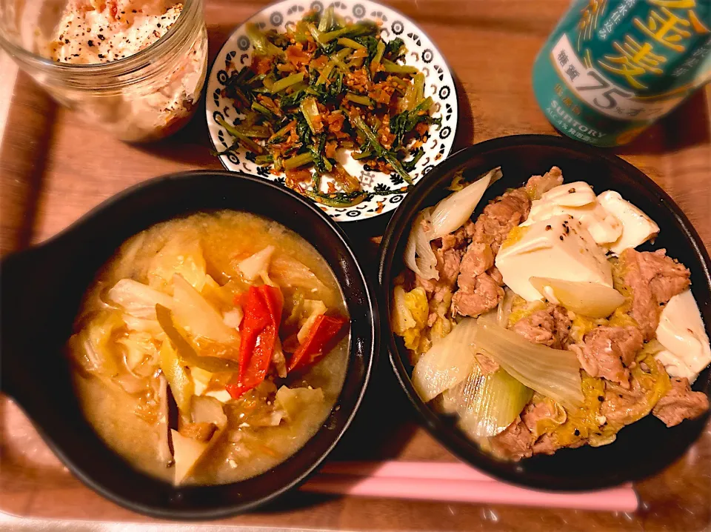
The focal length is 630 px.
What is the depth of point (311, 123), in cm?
31.7
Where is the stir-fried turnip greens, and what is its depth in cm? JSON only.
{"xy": [329, 105], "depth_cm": 32.3}
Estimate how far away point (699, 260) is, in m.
0.275
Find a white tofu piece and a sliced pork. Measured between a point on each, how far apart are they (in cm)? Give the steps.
White tofu piece: pixel (552, 256), depth: about 25.8 cm
Sliced pork: pixel (485, 253), depth: about 27.7 cm
Gap across the image: about 2.4 cm
Depth gap = 27.7 - 25.8 = 1.9 cm
Straight-line distance = sqrt(gap across the image^2 + depth gap^2) = sqrt(2.4^2 + 1.9^2) = 3.1 cm
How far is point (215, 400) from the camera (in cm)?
24.7
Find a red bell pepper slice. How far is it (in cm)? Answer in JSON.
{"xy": [256, 336], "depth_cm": 24.2}
